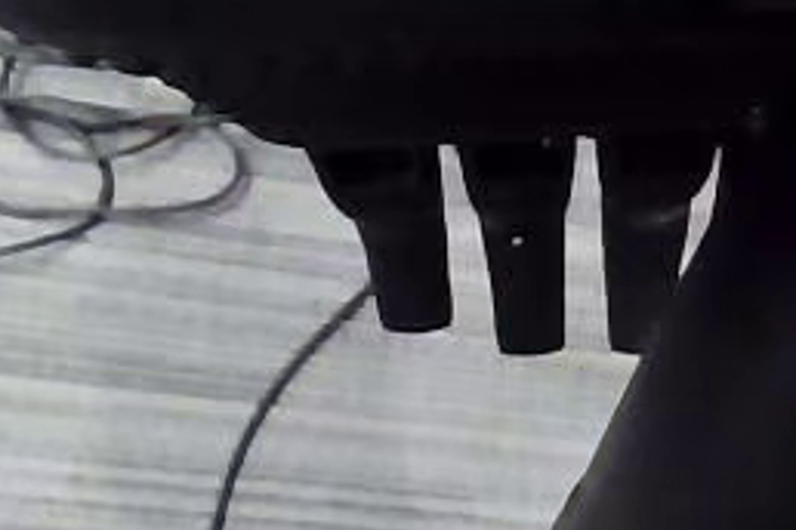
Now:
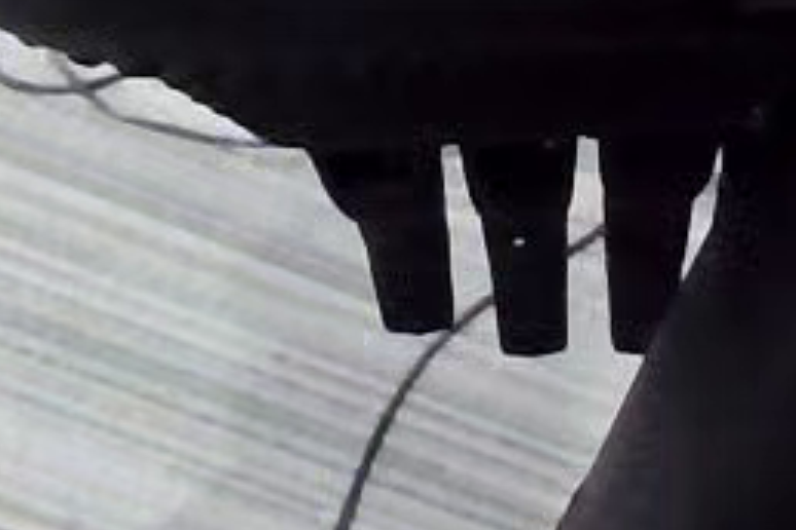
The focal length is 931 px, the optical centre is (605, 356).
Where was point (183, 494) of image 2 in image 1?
out of view
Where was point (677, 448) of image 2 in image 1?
on the gripper
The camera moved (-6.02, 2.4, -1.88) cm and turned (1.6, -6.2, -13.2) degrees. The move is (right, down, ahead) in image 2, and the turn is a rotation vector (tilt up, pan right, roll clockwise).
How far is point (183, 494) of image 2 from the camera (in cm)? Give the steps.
Match in image 1: out of view, so can't triangulate
Estimated depth ≈ 61.1 cm
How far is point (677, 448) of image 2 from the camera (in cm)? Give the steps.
Match in image 1: it moves with the camera, so can't triangulate
Estimated depth ≈ 8.0 cm
